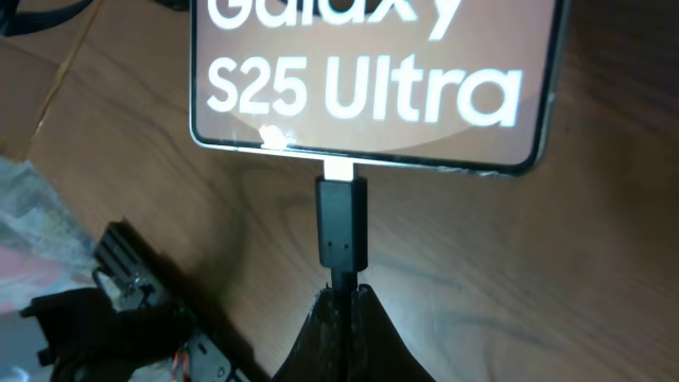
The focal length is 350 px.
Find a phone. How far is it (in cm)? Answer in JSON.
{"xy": [393, 83], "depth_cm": 7.1}
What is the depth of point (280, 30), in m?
0.078
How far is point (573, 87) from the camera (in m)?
0.295
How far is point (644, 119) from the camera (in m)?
0.270
